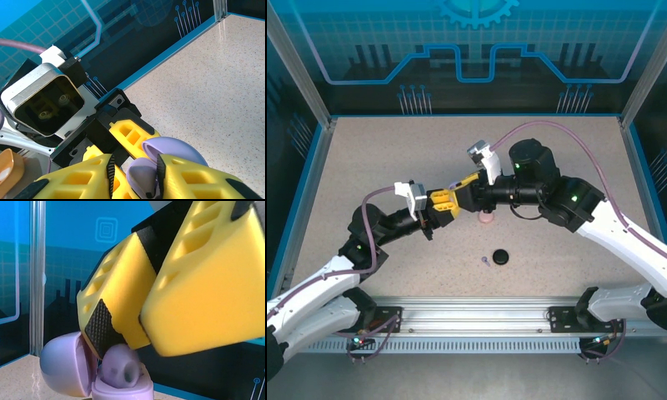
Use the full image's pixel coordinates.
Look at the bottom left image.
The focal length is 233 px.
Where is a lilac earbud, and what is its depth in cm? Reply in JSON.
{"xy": [120, 364], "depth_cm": 7.1}
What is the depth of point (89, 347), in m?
0.09
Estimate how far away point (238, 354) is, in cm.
68.6
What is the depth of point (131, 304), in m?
0.10
